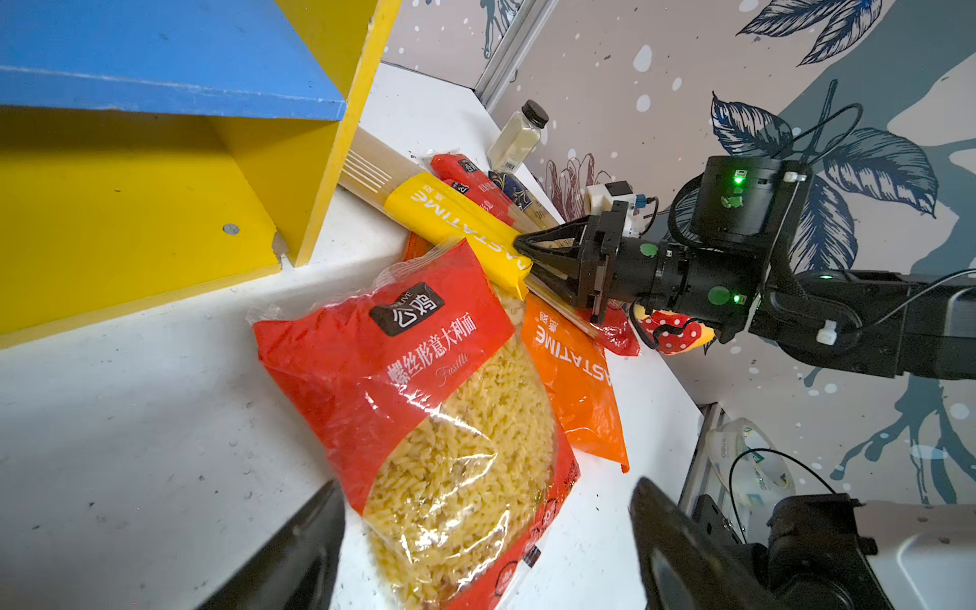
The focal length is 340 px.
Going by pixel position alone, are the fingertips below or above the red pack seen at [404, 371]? below
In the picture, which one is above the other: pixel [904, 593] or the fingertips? the fingertips
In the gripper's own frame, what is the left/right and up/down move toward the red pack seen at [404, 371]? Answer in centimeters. left by 4.8 centimeters; down by 3.9 centimeters
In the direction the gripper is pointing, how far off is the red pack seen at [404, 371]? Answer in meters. 0.099 meters
